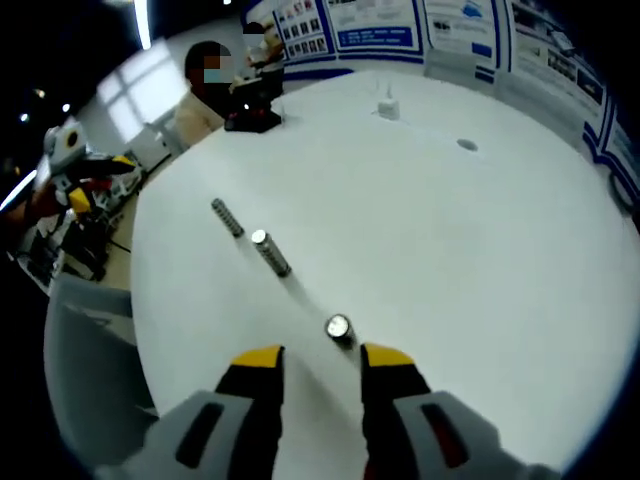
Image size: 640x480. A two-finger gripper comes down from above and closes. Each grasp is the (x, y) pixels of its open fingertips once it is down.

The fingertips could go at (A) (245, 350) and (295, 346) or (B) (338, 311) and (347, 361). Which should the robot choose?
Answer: B

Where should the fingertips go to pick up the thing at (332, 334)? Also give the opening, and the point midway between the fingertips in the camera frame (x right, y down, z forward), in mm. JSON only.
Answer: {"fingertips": [[321, 349], [366, 320]], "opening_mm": 36, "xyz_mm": [14, 59, 132]}

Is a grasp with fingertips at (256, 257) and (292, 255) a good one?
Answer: Yes

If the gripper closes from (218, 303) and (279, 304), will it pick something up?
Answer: No

